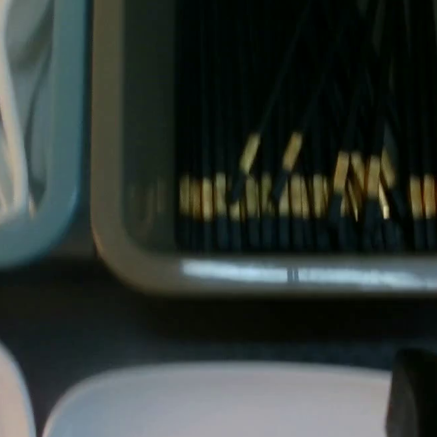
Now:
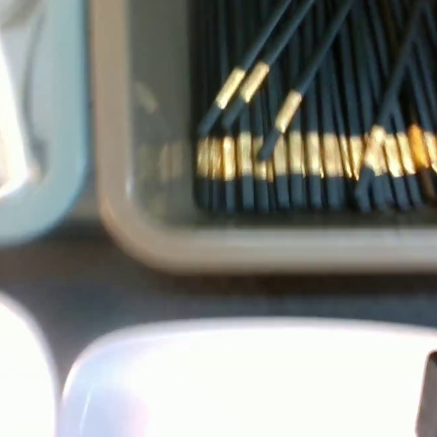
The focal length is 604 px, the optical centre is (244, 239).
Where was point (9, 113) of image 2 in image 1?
[12, 148]
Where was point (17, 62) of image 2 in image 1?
[22, 105]
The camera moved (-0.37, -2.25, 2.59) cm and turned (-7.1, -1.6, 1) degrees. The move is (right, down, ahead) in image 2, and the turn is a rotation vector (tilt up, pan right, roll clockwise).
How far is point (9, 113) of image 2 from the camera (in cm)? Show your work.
Same point in image 1: (12, 148)
Lens distortion: small
With the camera's turn undone = (12, 148) rotated by (7.1, 1.6, -1) degrees = (23, 75)
Disparity in y = 75 − 113 = -38 px
Pixels from centre = 75 − 239 = -164 px
Depth = (focal length × move down − pixels from centre × move ahead) ÷ disparity = (604 × (-2.25) − (-164) × 2.59) ÷ (-38) = (-1359 − (-424.76)) ÷ (-38) = -934.24 ÷ (-38) = 24.6 cm
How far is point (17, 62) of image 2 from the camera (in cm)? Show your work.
Same point in image 1: (22, 105)
Lens distortion: small
With the camera's turn undone = (22, 105) rotated by (7.1, 1.6, -1) degrees = (30, 30)
Disparity in y = 30 − 62 = -32 px
Pixels from centre = 30 − 239 = -209 px
Depth = (focal length × move down − pixels from centre × move ahead) ÷ disparity = (604 × (-2.25) − (-209) × 2.59) ÷ (-32) = (-1359 − (-541.31)) ÷ (-32) = -817.69 ÷ (-32) = 25.6 cm
